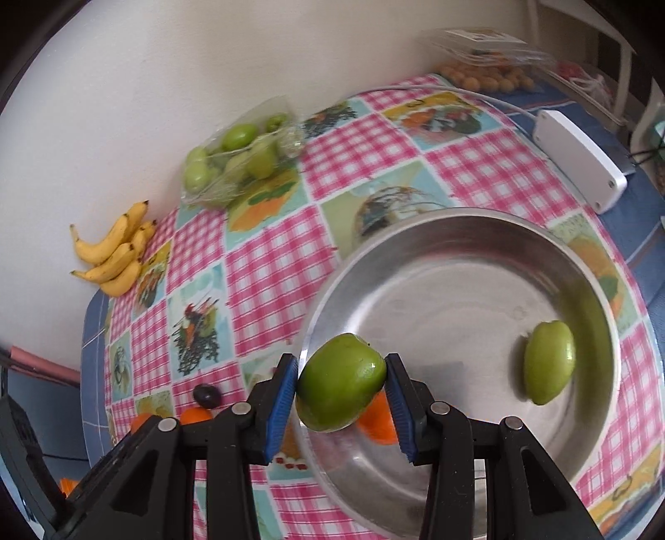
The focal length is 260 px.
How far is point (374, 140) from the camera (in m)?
0.258
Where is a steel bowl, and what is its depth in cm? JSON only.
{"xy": [447, 289], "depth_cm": 17.9}
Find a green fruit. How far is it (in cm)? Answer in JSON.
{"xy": [343, 376], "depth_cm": 10.1}
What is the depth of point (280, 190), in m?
0.281
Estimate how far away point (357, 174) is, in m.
0.246
